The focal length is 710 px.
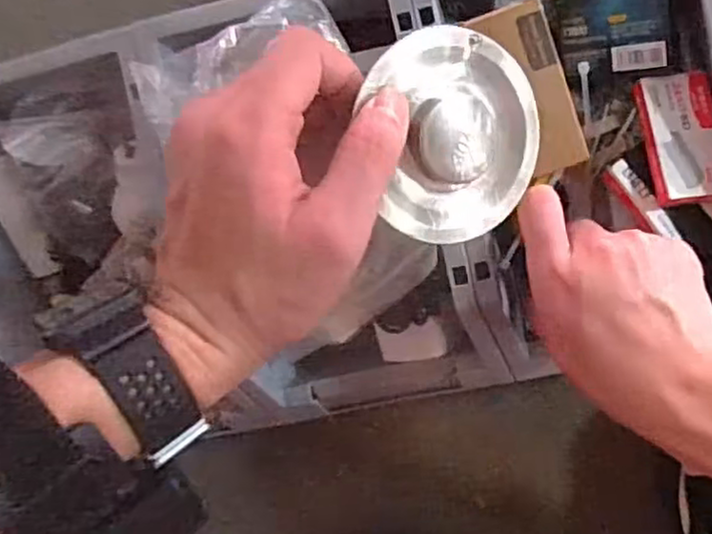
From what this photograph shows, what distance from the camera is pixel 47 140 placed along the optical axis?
45.1cm

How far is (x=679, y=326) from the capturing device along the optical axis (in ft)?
1.000

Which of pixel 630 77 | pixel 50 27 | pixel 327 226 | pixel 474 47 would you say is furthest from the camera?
pixel 50 27

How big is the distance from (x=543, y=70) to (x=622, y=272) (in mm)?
110

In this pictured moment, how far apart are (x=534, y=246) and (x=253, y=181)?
0.153 meters

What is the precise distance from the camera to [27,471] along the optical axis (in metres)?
0.243

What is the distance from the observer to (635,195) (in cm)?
35.2

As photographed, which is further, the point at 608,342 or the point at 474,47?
the point at 608,342

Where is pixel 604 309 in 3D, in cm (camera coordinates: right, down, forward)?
(11.5, 2.0, 31.4)

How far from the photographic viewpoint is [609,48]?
354 millimetres

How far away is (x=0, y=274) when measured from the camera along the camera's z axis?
19.79 inches

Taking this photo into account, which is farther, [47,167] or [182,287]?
[47,167]

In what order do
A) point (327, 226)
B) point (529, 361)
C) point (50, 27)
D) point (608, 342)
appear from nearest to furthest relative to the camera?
point (327, 226) → point (608, 342) → point (529, 361) → point (50, 27)

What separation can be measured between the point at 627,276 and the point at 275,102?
178 millimetres

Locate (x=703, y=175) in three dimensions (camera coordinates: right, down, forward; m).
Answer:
(0.177, -0.046, 0.334)

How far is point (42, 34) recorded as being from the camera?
23.18 inches

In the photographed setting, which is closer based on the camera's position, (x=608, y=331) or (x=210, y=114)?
(x=210, y=114)

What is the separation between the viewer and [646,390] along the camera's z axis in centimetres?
30.2

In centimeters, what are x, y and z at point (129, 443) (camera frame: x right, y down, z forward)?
(-7.2, 5.7, 25.4)

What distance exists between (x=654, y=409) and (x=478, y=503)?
220 millimetres

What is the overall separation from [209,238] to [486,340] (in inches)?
7.57

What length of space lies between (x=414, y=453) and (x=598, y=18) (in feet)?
1.032

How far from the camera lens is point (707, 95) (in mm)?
345
